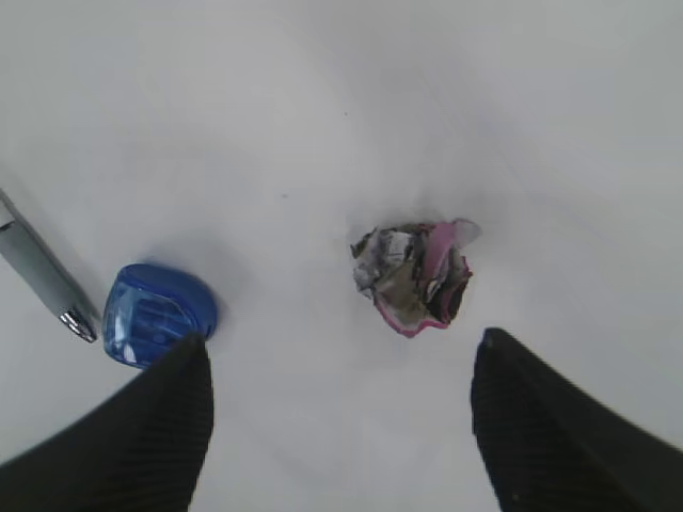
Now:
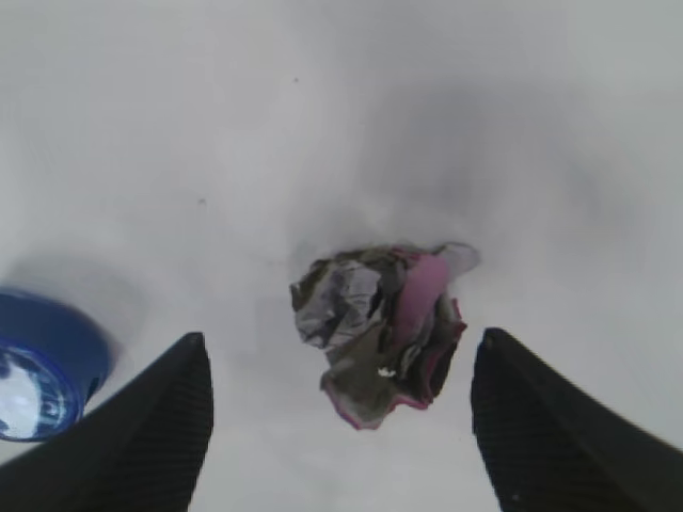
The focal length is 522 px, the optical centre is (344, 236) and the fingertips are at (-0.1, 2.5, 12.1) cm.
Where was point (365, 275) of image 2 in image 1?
[400, 237]
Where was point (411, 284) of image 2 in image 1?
[432, 241]
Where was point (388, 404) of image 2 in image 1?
[419, 320]
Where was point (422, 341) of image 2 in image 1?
[441, 279]
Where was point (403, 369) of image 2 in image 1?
[429, 296]
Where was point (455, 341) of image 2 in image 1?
[464, 281]
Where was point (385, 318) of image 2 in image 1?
[415, 259]
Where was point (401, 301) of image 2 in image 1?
[426, 255]
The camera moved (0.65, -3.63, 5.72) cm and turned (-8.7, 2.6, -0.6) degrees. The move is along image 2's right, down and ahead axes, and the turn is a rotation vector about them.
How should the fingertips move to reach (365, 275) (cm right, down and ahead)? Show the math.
In image 1: (400, 237)
Lens distortion: small
With the camera's turn undone = (400, 237) rotated by (8.7, -2.6, 0.6) degrees = (377, 158)
Parallax in y = 158 - 275 = -117 px
Pixels from centre = 158 - 236 = -78 px
Depth = (focal length · move down - pixels from centre · move ahead) / parallax = (522 · (-3.63) - (-78) · 5.72) / (-117) = (-1894.86 - (-446.16)) / (-117) = -1448.7 / (-117) = 12.4 cm
Right of the camera = (x - centre x) · depth / focal length = (365 - 344) · 12.4 / 522 = 0.5 cm
Down from the camera = (y - centre y) · depth / focal length = (275 - 236) · 12.4 / 522 = 0.9 cm
From the fingertips = (right, down, depth) - fingertips = (0.5, 0.9, 12.4) - (-0.1, 2.5, 12.1) = (0.6, -1.6, 0.3) cm
Between the fingers? maybe
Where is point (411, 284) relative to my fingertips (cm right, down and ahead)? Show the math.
In image 1: (432, 241)
Lens distortion: small
With the camera's turn undone = (432, 241) rotated by (8.7, -2.6, 0.6) degrees = (409, 162)
Parallax in y = 162 - 284 = -122 px
Pixels from centre = 162 - 236 = -74 px
Depth = (focal length · move down - pixels from centre · move ahead) / parallax = (522 · (-3.63) - (-74) · 5.72) / (-122) = (-1894.86 - (-423.28)) / (-122) = -1471.58 / (-122) = 12.1 cm
Right of the camera = (x - centre x) · depth / focal length = (411 - 344) · 12.1 / 522 = 1.6 cm
Down from the camera = (y - centre y) · depth / focal length = (284 - 236) · 12.1 / 522 = 1.1 cm
From the fingertips = (right, down, depth) - fingertips = (1.6, 1.1, 12.1) - (-0.1, 2.5, 12.1) = (1.7, -1.4, 0.0) cm
Between the fingers? maybe
